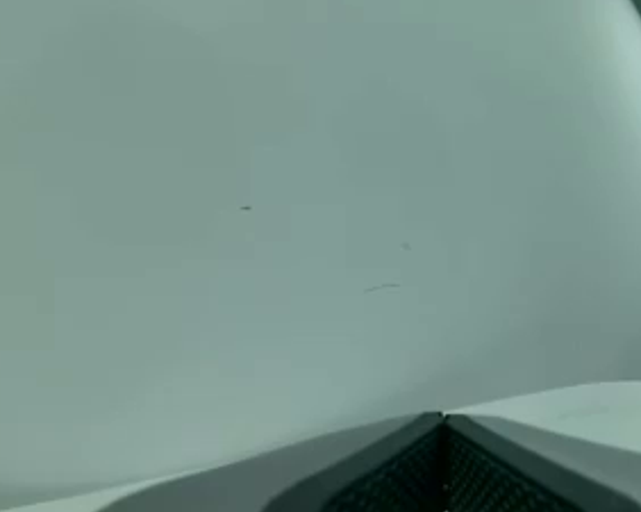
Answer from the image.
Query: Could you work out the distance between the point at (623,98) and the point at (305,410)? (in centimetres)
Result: 130.6
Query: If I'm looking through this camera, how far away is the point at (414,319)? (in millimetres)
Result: 429
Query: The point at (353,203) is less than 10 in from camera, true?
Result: No
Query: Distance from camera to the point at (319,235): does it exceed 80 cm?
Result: No
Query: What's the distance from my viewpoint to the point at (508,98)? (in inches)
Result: 19.8
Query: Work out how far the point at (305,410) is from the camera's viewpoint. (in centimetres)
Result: 36.8
